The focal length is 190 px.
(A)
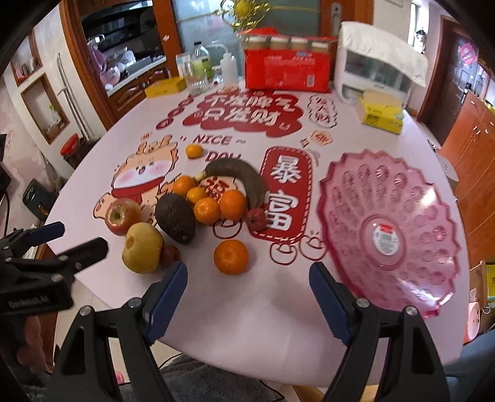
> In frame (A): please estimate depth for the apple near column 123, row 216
253 mm
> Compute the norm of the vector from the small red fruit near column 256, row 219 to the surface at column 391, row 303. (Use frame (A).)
214 mm
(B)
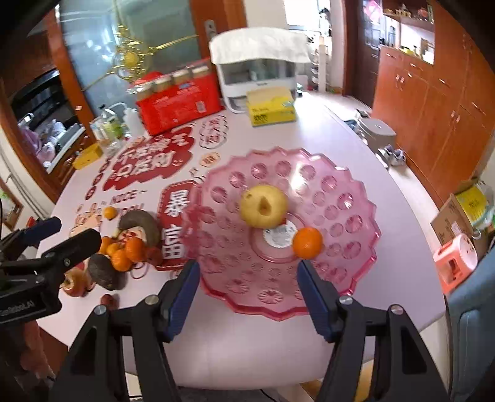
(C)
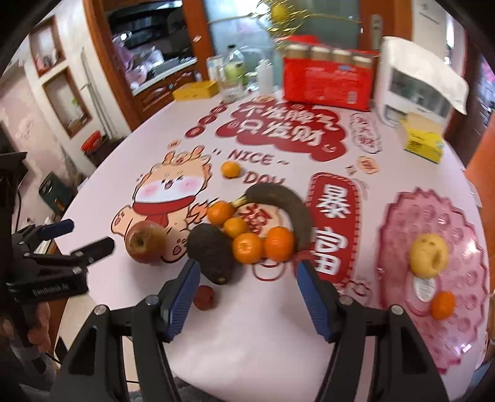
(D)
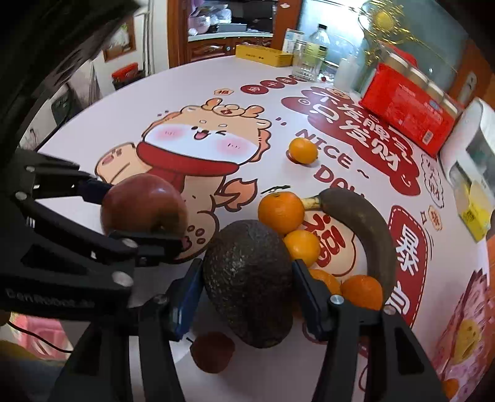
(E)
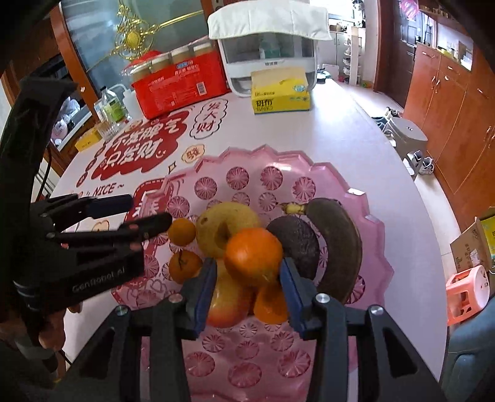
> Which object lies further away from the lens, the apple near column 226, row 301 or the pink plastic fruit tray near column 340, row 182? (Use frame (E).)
The pink plastic fruit tray
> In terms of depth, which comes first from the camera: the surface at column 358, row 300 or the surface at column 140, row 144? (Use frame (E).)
The surface at column 358, row 300
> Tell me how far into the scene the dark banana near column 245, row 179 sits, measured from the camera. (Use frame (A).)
303 mm
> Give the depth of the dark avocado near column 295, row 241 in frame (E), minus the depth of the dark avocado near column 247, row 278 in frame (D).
65 mm
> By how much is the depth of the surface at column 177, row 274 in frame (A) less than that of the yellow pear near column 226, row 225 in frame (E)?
79 mm
